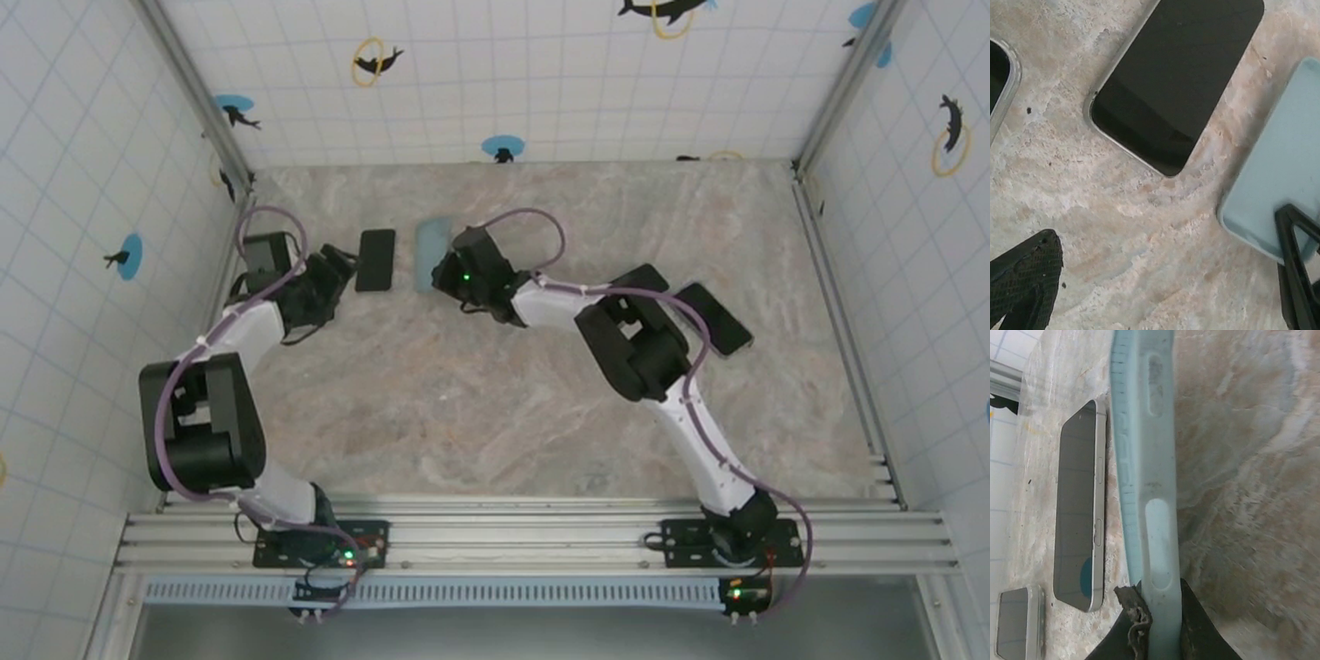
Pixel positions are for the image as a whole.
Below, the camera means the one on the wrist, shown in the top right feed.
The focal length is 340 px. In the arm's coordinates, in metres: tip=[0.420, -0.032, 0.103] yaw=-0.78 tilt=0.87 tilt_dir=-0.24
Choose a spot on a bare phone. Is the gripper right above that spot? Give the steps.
Bare phone: pixel (1177, 52)
Spot straight below the gripper: (1062, 188)
Error right in the image: about 0.065 m
Error up in the image: about 0.070 m
Image right, in the arm's axes = (cos(yaw), sin(yaw)) = (cos(-0.78), sin(-0.78)) = (0.711, -0.703)
Image up, in the arm's axes = (-sin(yaw), cos(yaw)) = (0.703, 0.711)
Move = error right * image right + error up * image up = 0.065 * (0.711, -0.703) + 0.070 * (0.703, 0.711) = (0.095, 0.004) m
New position = tip + move = (0.420, -0.032) + (0.095, 0.004) = (0.515, -0.028) m
Length of the move = sqrt(0.095^2 + 0.004^2) = 0.095 m
Lined up (within 0.02 m)? 0.095 >= 0.02, so no
